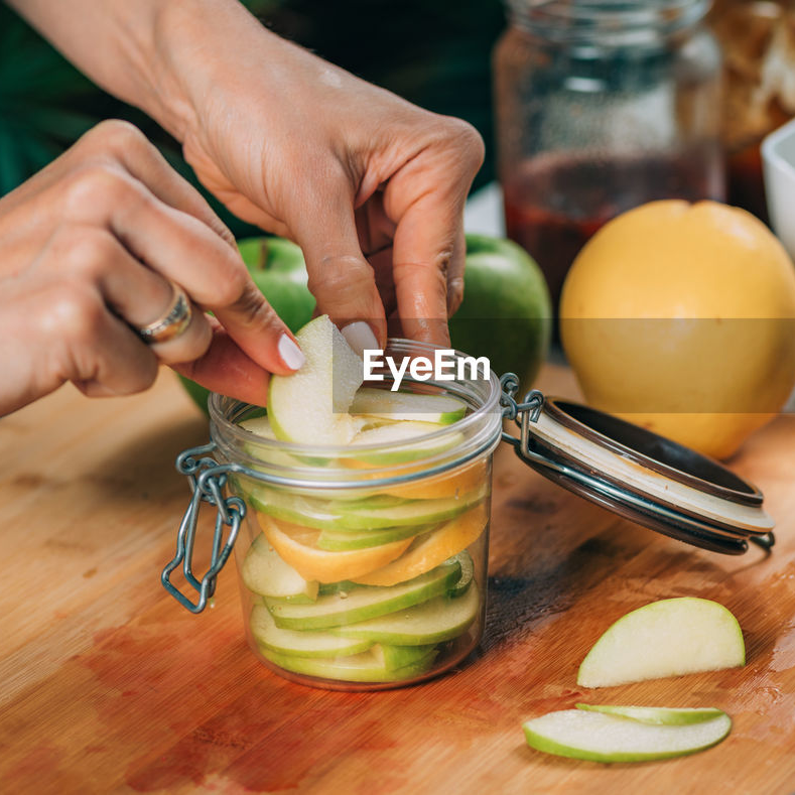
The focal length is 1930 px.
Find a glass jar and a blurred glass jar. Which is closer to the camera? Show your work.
Glass jar: pixel (413, 525), depth ~ 59.3 cm
Blurred glass jar: pixel (603, 97), depth ~ 83.2 cm
Comparison: 59.3 < 83.2
Closer to the camera: glass jar
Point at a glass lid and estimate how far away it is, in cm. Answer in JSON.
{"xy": [641, 476], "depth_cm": 62.9}
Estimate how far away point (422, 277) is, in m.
0.671
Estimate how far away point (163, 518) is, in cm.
71.2
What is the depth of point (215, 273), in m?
0.570
